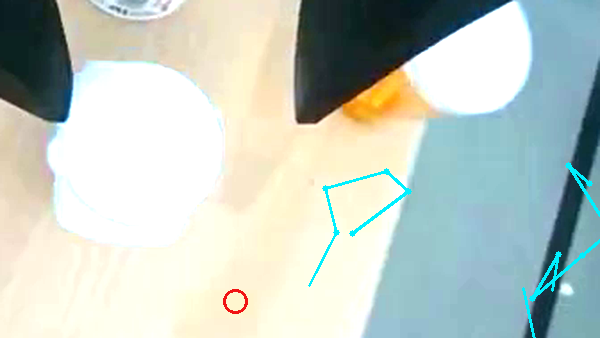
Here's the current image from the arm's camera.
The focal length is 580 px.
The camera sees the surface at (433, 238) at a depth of 1.12 m.
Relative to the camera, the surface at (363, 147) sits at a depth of 0.24 m.
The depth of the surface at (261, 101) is 0.22 m.
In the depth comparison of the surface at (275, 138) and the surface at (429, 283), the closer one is the surface at (275, 138).
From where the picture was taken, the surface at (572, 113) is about 1.29 m away.
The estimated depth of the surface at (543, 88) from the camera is 1.27 m.
